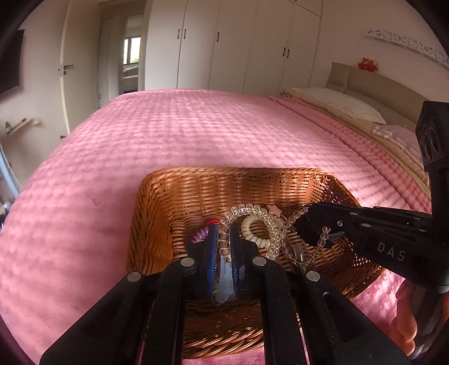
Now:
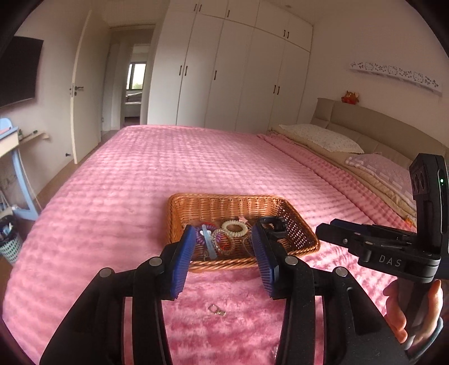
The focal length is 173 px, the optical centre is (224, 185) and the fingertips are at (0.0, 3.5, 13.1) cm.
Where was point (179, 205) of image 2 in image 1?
[163, 192]
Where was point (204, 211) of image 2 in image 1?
[209, 199]
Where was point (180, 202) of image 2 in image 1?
[166, 186]
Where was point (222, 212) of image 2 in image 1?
[240, 198]
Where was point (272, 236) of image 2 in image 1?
[326, 241]
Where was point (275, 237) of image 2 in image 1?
[331, 242]
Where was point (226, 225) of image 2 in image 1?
[249, 221]
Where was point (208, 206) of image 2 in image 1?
[215, 189]
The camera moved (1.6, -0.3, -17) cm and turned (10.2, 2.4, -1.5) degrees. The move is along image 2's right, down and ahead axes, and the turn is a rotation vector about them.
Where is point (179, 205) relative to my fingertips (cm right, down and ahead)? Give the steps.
Same point in image 1: (163, 192)
Lens distortion: small
Without the rotation = (163, 192) rotated by (-10.2, -2.4, 1.5) degrees = (153, 222)
Disparity in x = 153 − 179 = -26 px
Pixels from centre = 153 − 224 = -71 px
Depth = (focal length × move right − pixels from centre × move ahead) / disparity = (173 × 1.6 − (-71) × (-17)) / (-26) = (276.8 − 1207) / (-26) = -930.2 / (-26) = 35.8 cm
Right of the camera ≈ -9.6 cm
Down from the camera ≈ 4.3 cm
Offset = (right, down, depth) − fingertips = (-9.6, 4.3, 35.8) − (0.0, 3.5, 13.1) = (-9.6, 0.8, 22.7) cm
Would the fingertips close on that exact spot? no
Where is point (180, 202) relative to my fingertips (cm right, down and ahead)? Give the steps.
Same point in image 1: (166, 186)
Lens distortion: small
Without the rotation = (166, 186) rotated by (-10.2, -2.4, 1.5) degrees = (156, 216)
Disparity in x = 156 − 180 = -24 px
Pixels from centre = 156 − 224 = -68 px
Depth = (focal length × move right − pixels from centre × move ahead) / disparity = (173 × 1.6 − (-68) × (-17)) / (-24) = (276.8 − 1156) / (-24) = -879.2 / (-24) = 36.6 cm
Right of the camera ≈ -9.4 cm
Down from the camera ≈ 3.7 cm
Offset = (right, down, depth) − fingertips = (-9.4, 3.7, 36.6) − (0.0, 3.5, 13.1) = (-9.4, 0.2, 23.5) cm
Would the fingertips close on that exact spot? no
